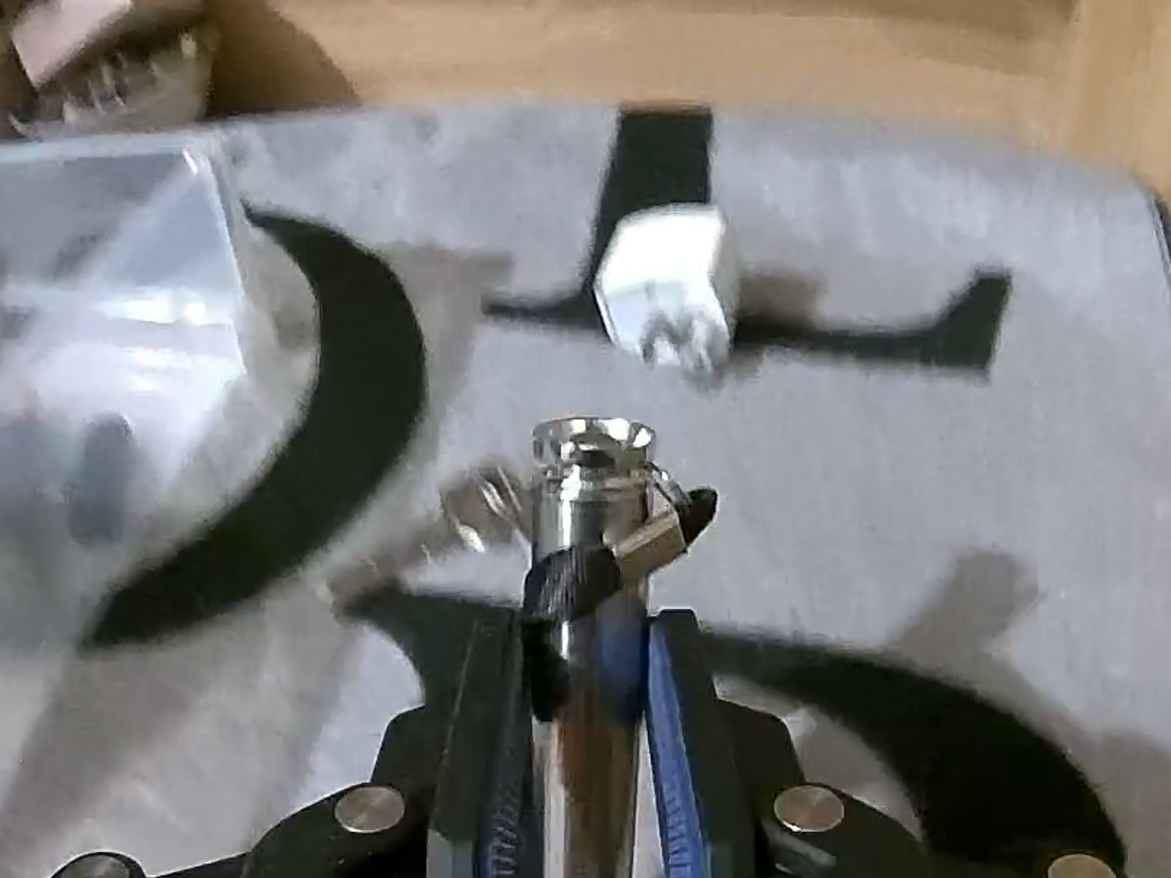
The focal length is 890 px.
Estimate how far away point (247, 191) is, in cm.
35.2
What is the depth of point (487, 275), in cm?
30.3
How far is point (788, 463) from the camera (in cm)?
23.8
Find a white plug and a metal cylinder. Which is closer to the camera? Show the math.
White plug: at (667, 282), depth ≈ 24.9 cm
Metal cylinder: at (594, 485), depth ≈ 12.2 cm
Compare the depths: 12.2 < 24.9
Closer to the camera: metal cylinder
